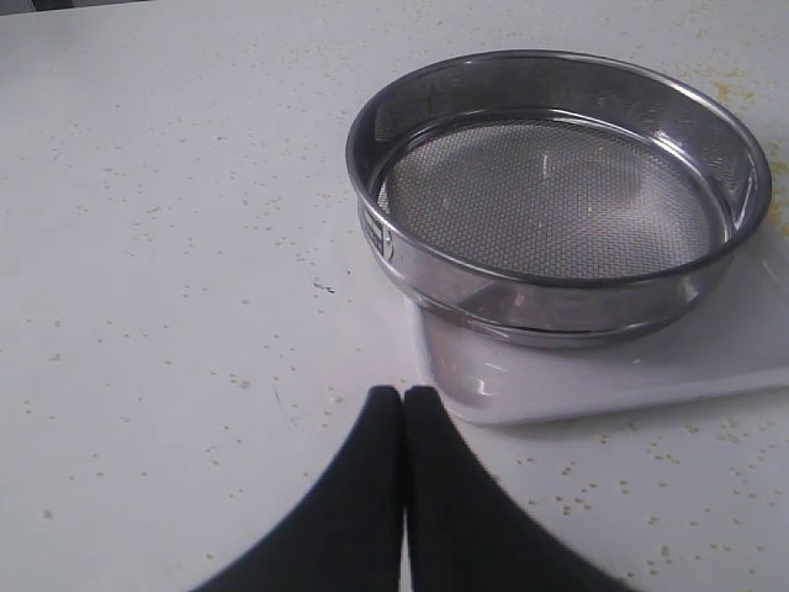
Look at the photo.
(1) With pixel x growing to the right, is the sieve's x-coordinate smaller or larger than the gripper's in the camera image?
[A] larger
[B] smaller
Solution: [A] larger
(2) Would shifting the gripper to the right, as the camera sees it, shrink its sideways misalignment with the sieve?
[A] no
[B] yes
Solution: [B] yes
